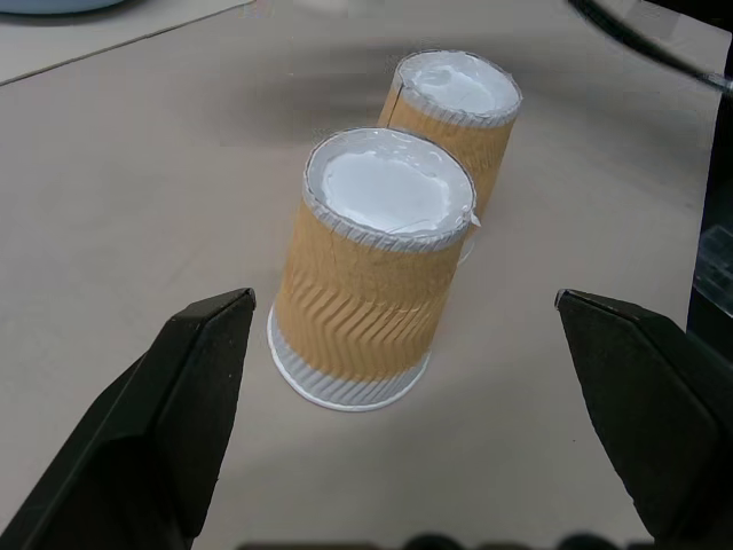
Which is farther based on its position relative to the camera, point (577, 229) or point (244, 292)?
point (577, 229)

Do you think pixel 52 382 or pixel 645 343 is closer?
pixel 645 343

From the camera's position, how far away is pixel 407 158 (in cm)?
14.5

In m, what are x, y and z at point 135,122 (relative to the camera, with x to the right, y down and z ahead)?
(-0.138, -0.093, 0.268)

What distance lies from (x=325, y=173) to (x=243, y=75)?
22.9cm

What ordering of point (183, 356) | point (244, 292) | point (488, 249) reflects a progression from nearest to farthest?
point (183, 356) < point (244, 292) < point (488, 249)

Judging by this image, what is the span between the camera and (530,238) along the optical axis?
26.0 cm

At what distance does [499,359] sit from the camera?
0.667 feet

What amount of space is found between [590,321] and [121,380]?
8.3cm

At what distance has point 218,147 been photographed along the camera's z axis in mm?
265

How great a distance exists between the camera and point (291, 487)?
158 mm

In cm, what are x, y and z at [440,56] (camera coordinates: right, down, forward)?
(3.2, -9.6, 19.4)

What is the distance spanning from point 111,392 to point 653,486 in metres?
0.083

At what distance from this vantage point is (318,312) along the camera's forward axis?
14.8cm

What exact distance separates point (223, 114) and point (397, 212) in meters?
0.204

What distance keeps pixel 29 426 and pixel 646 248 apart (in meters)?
0.320

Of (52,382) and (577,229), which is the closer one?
(52,382)

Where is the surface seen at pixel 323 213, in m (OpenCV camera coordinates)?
(-0.012, -0.018, 0.126)

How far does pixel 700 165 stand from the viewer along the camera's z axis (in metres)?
0.346

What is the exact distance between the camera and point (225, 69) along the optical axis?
320 mm

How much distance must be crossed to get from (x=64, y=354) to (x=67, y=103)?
0.175 m

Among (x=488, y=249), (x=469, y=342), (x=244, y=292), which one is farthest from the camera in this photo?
(x=488, y=249)

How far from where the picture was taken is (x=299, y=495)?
0.157 m
